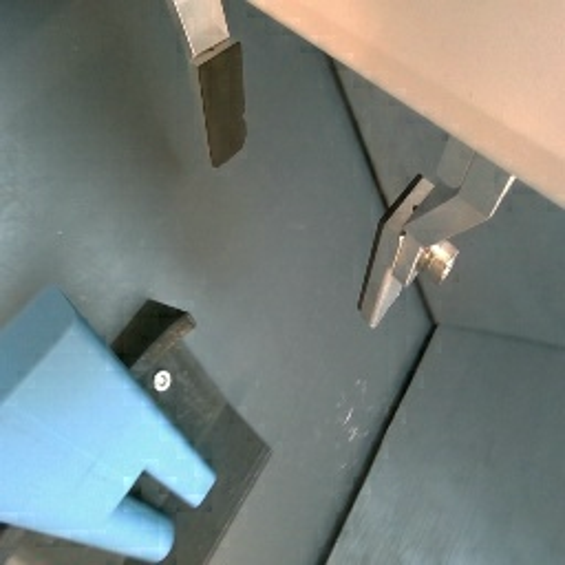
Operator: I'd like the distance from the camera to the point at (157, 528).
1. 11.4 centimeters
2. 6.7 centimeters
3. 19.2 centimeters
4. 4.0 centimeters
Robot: 3.
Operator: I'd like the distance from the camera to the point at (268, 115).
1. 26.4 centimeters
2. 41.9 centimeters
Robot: 1.
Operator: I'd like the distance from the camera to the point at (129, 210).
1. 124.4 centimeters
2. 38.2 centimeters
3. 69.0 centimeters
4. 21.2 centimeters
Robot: 4.
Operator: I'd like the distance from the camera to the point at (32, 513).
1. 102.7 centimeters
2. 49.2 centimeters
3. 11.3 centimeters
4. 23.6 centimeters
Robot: 3.
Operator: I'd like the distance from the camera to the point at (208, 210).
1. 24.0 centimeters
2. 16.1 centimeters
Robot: 1.
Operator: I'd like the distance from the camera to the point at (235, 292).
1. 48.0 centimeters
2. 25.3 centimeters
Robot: 2.
